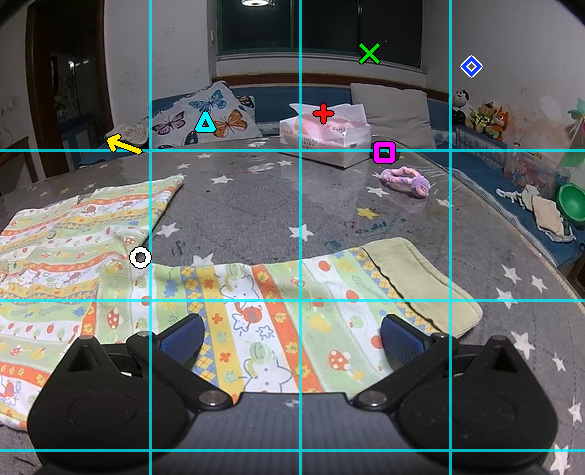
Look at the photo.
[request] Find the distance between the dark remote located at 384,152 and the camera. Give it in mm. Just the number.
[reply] 397
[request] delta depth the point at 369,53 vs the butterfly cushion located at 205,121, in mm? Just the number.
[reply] 752
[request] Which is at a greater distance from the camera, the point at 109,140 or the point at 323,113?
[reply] point at 109,140
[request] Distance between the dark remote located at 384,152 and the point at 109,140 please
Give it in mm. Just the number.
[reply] 1394
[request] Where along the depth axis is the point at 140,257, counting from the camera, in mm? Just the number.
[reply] 206
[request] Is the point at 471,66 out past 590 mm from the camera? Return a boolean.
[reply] True
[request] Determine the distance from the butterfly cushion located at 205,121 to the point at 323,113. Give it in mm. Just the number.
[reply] 1200
